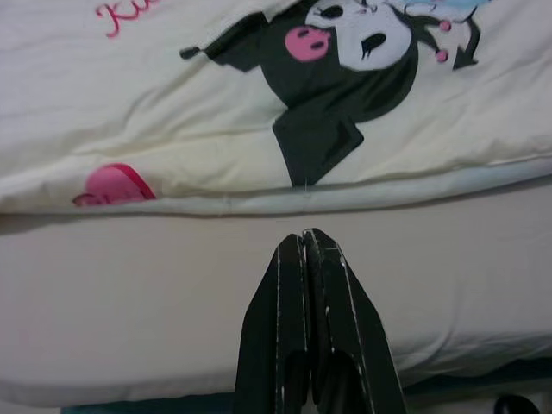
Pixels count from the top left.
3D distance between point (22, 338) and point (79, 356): 5.0 cm
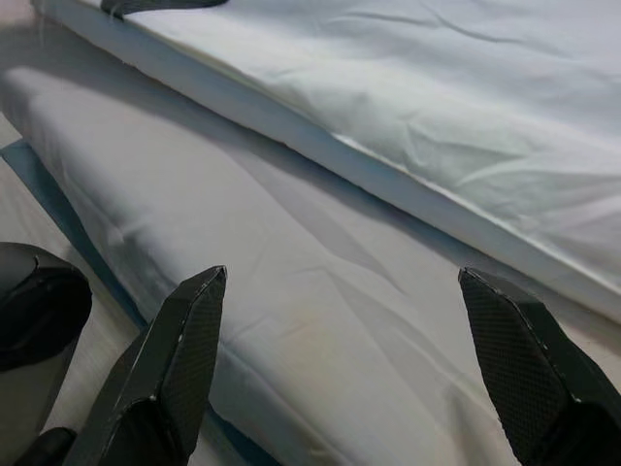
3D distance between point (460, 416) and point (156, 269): 15.5 cm
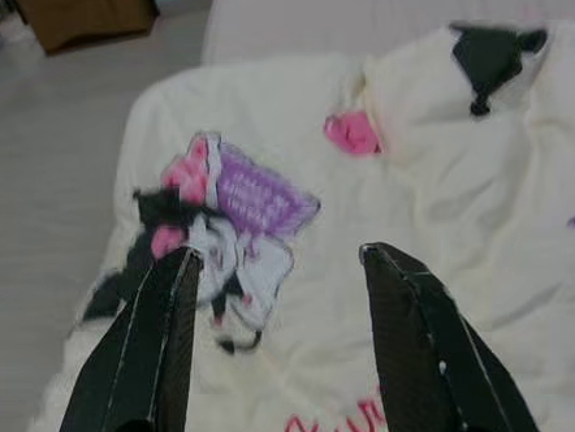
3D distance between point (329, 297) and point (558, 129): 28.0 cm
